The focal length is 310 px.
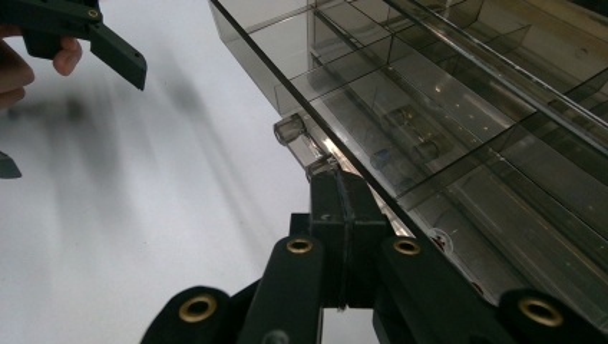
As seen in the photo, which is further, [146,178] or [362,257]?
[146,178]

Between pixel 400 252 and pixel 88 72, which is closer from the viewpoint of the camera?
pixel 400 252

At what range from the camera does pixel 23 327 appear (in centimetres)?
16.8

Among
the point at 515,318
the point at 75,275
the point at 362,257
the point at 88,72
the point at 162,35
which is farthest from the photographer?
the point at 162,35

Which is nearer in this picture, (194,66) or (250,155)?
(250,155)

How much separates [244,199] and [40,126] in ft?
0.633

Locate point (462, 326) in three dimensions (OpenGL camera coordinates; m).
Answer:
(0.024, -0.024, -0.047)

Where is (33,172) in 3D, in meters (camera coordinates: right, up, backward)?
(-0.199, -0.001, -0.229)

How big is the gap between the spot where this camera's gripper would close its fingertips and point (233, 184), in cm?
11.6

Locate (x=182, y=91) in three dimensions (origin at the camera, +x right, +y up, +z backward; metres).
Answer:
(-0.106, 0.071, -0.273)

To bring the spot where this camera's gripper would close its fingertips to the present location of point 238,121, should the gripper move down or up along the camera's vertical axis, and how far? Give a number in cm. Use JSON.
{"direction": "up", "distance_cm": 4.7}

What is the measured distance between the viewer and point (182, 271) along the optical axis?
0.593 feet

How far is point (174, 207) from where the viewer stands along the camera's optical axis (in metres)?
0.206

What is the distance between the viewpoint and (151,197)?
0.211m

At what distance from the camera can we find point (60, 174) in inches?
8.91

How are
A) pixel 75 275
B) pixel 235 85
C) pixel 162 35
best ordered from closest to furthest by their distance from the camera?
pixel 75 275 < pixel 235 85 < pixel 162 35

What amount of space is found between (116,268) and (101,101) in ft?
0.533

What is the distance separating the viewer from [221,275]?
0.178 metres

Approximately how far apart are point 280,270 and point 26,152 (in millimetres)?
278

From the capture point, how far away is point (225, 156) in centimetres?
22.8

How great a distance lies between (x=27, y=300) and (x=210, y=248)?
4.09 inches

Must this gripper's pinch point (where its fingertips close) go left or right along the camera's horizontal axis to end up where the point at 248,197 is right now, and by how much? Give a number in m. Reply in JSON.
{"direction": "left", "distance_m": 0.045}

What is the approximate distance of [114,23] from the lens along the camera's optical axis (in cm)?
34.6

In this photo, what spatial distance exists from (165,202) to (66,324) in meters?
0.082

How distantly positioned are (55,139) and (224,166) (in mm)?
145

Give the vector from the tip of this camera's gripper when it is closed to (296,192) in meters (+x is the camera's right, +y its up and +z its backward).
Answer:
(-0.014, -0.007, -0.095)

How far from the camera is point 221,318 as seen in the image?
0.052 metres
